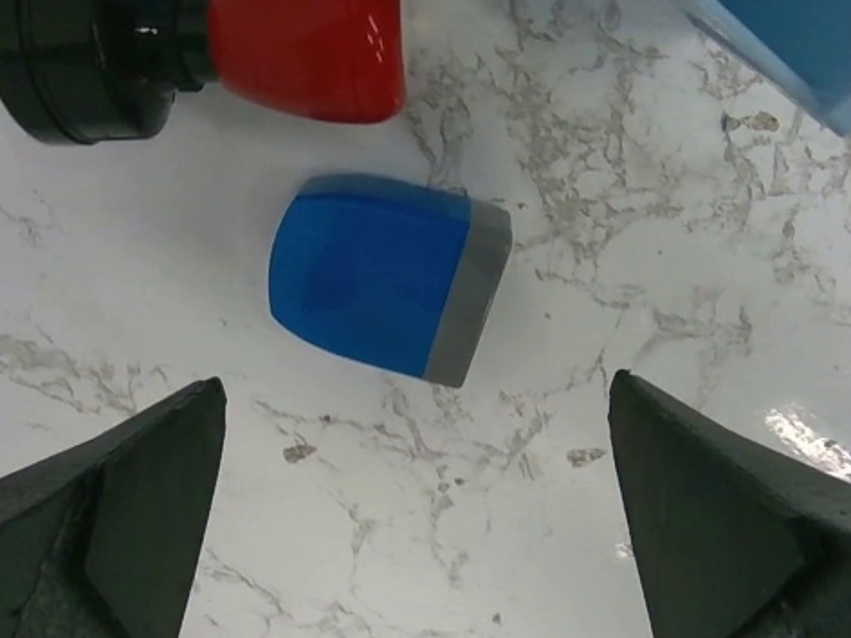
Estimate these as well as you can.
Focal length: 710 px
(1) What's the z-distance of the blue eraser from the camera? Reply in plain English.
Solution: Around 16.0 cm.
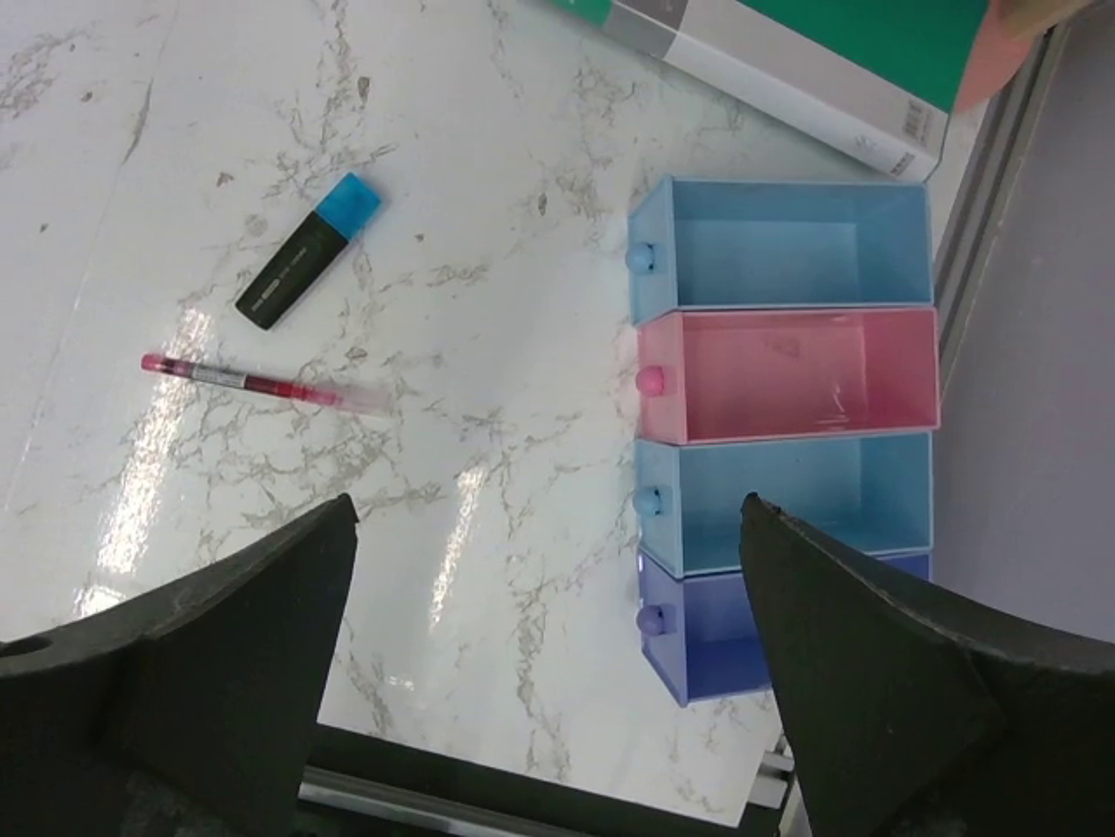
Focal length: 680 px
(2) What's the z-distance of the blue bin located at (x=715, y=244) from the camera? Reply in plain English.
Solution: Around 45.3 cm.
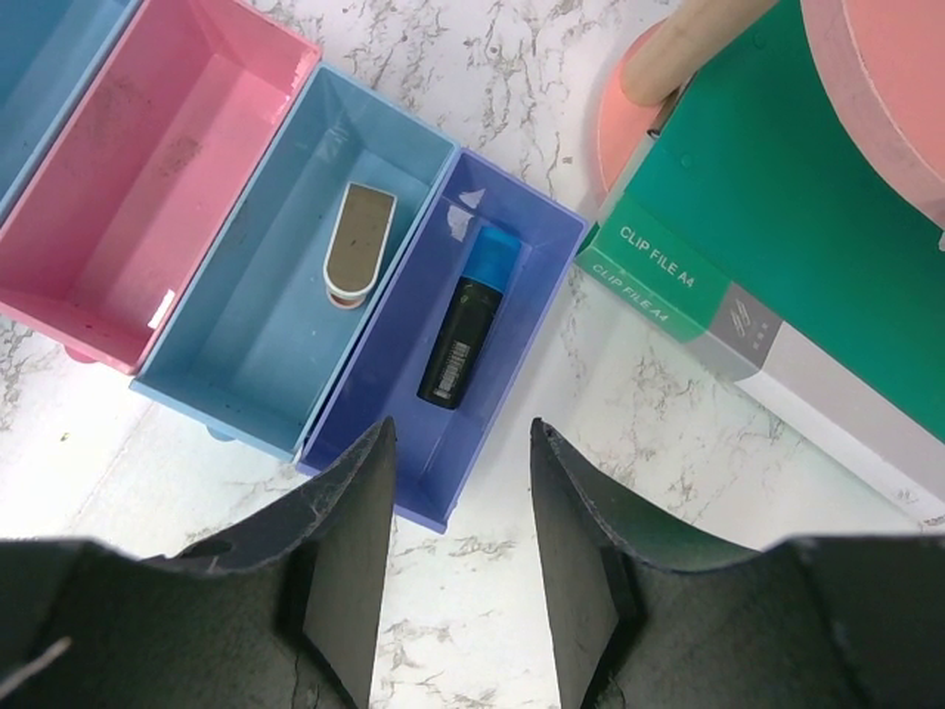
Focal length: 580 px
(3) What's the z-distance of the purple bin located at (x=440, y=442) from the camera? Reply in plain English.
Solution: Around 33.7 cm.
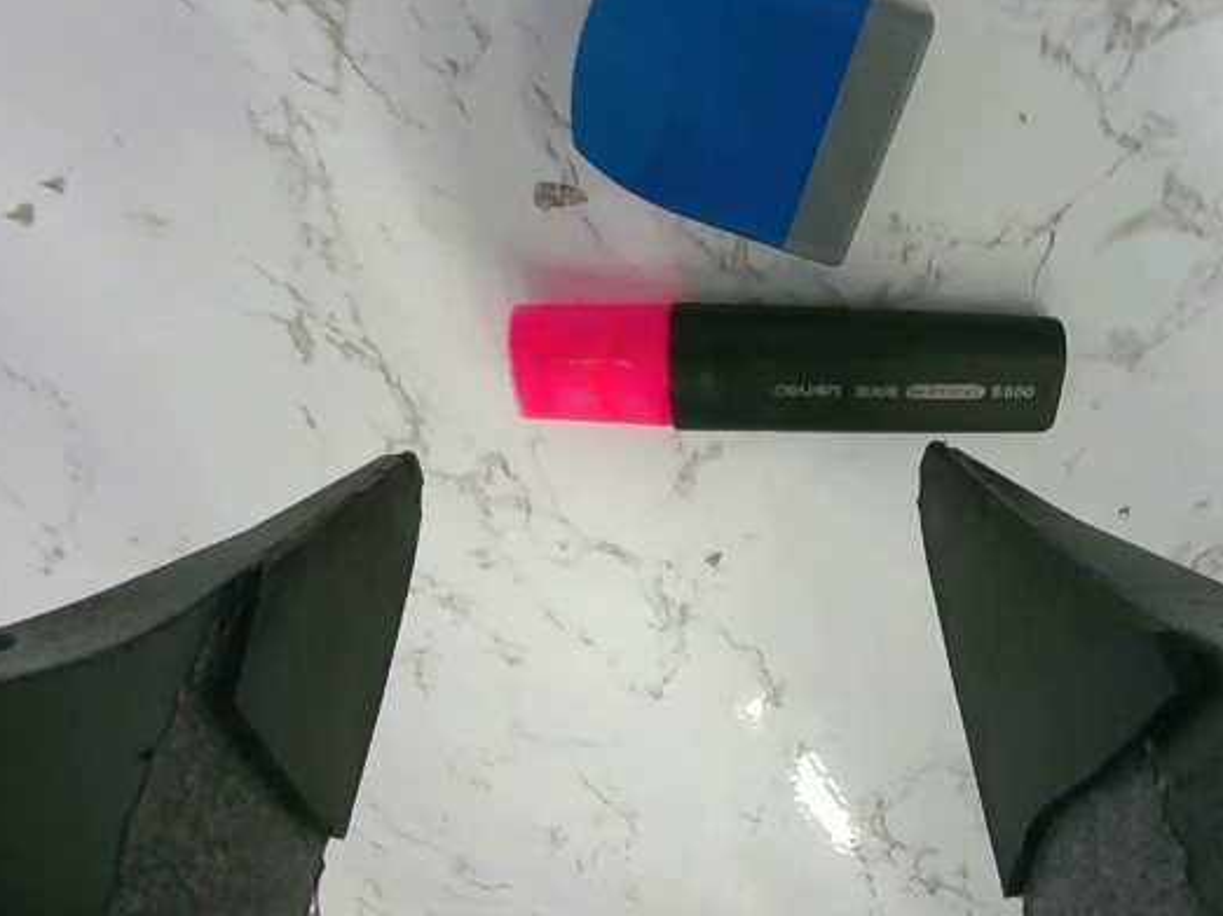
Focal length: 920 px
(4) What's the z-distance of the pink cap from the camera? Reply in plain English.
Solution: Around 17.9 cm.
